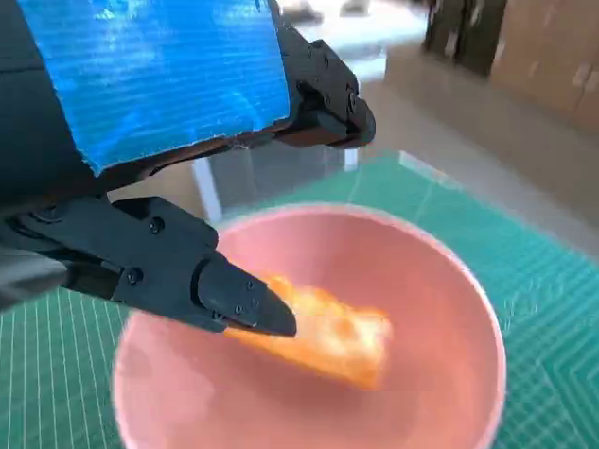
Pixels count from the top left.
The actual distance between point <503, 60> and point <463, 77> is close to 0.4 m.
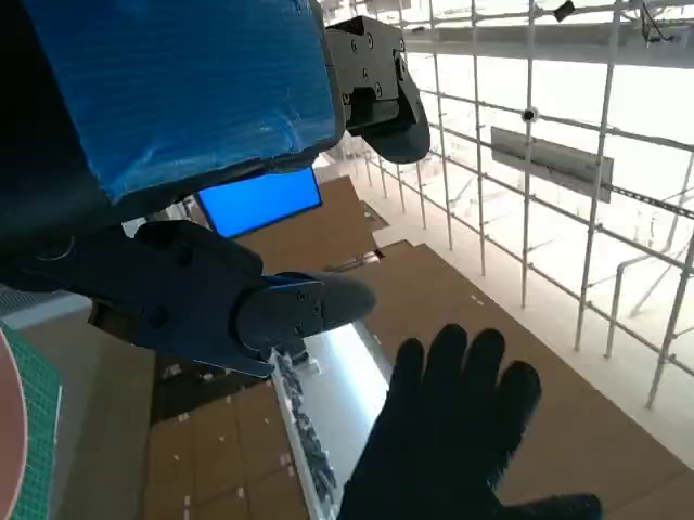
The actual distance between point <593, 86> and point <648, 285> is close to 1.3 m.
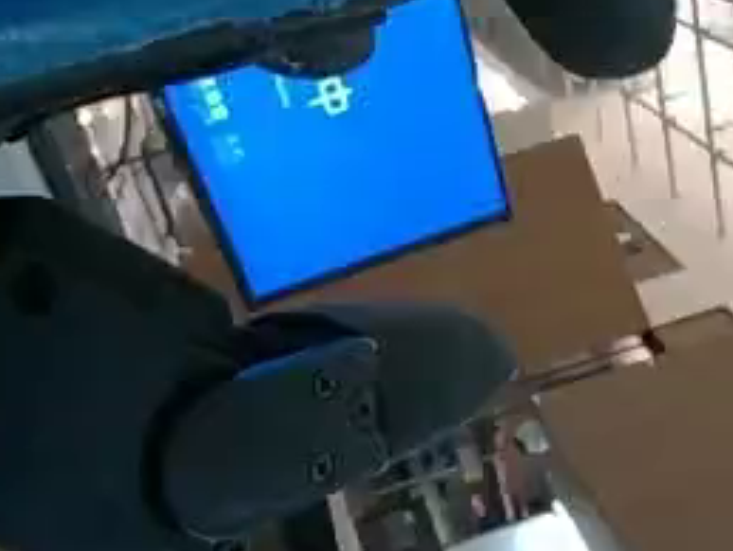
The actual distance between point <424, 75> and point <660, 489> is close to 2.2 m.
